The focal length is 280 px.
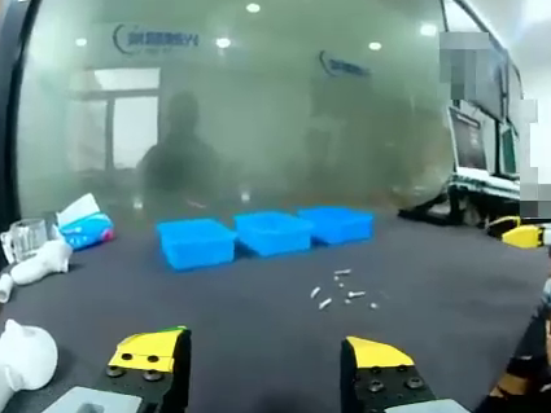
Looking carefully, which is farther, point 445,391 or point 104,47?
point 104,47

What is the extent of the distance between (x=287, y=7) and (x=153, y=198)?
744 mm

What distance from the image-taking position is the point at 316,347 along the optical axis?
0.24 meters

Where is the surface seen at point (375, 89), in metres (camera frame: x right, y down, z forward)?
(0.386, -0.454, 0.948)

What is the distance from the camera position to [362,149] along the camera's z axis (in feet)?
3.14

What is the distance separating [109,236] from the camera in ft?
1.82

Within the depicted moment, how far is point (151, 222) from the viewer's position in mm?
674

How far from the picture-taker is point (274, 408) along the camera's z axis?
0.534 ft

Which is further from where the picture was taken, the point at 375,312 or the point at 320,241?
the point at 320,241

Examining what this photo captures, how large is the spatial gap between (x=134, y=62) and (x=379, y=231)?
31.01 inches

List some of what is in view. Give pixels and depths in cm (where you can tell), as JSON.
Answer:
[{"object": "glass", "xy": [25, 238]}, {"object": "tissue pack", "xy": [87, 229], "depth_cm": 50.3}]

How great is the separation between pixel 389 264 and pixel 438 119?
3.622 ft

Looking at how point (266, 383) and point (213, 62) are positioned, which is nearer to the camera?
point (266, 383)

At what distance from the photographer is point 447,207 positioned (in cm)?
82.7

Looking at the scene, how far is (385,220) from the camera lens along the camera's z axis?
82.1cm

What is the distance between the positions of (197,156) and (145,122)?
0.17m

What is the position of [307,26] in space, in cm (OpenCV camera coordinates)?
(11.3, -61.4, 78.7)

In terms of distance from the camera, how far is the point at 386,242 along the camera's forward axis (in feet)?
1.94
